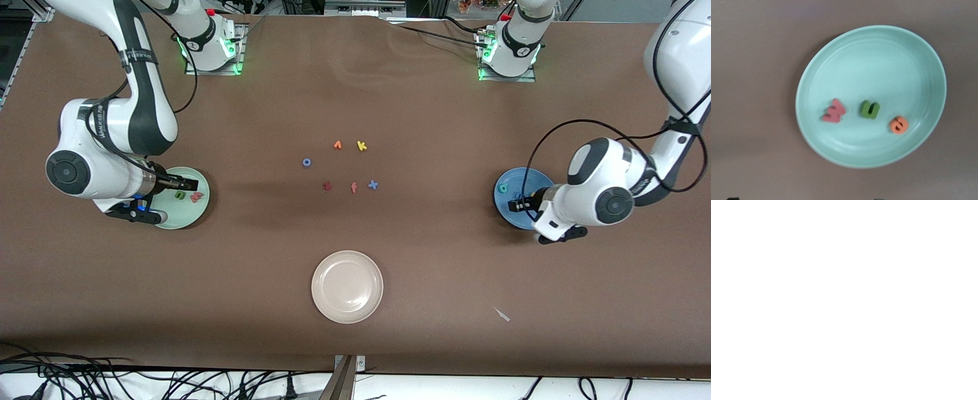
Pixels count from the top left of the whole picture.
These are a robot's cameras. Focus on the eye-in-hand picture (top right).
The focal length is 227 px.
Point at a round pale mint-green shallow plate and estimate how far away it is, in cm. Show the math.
Location: (871, 51)
Edge pixels: (801, 131), (941, 61)
Span in pixels = sqrt((941 - 801)^2 + (131 - 61)^2) = 157 px
True span: about 19.7 cm
Distance = focal length * true span / span in pixels = 227 * 19.7 / 157 = 28.5 cm
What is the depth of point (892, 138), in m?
0.344
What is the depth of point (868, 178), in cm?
38.3
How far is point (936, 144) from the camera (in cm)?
36.1
